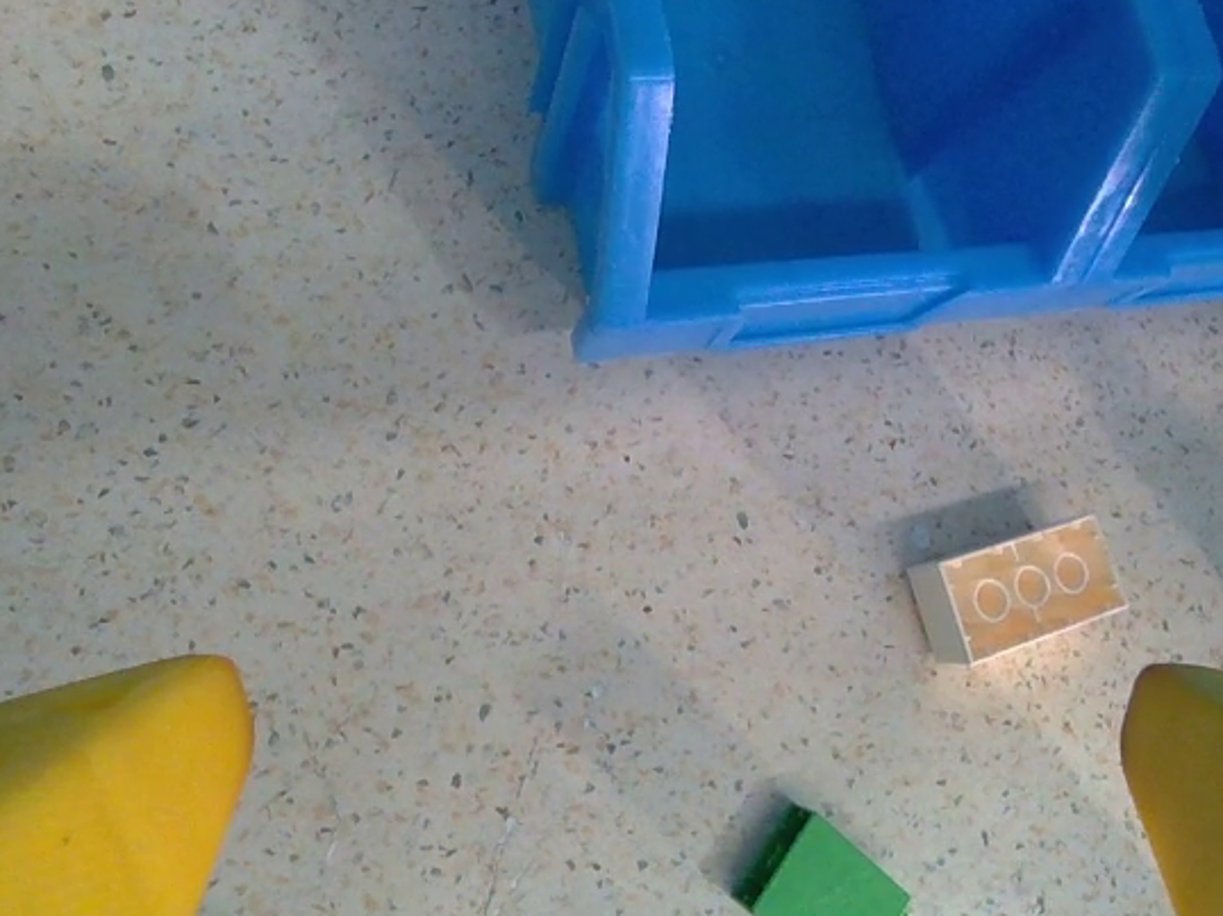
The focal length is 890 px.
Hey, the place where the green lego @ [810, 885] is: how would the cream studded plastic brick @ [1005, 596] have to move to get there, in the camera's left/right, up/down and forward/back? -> left by 6.6 centimetres; down by 7.2 centimetres; back by 3.4 centimetres
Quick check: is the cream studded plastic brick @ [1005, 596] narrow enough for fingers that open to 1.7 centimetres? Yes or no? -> no
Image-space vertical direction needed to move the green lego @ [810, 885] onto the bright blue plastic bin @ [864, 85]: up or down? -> up
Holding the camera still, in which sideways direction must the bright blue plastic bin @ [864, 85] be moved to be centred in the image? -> left
